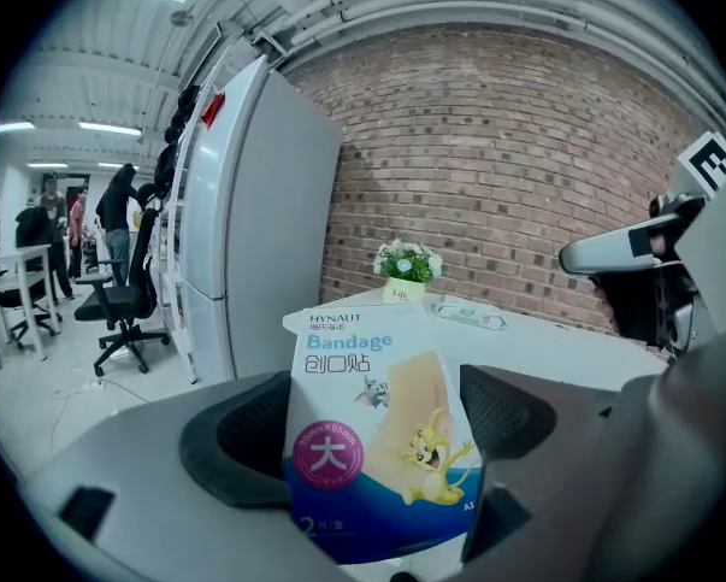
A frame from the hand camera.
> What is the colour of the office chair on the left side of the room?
Black
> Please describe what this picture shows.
A gripper holds a bandage box with cartoon characters on it in front of a white table with a small pot of flowers, beside a refrigerator and a brick wall, while people stand in the background of the room.
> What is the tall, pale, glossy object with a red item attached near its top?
It appears to be a refrigerator.
> Need depth of the spot at pixel (x=423, y=415) from the camera.
6.8 cm.
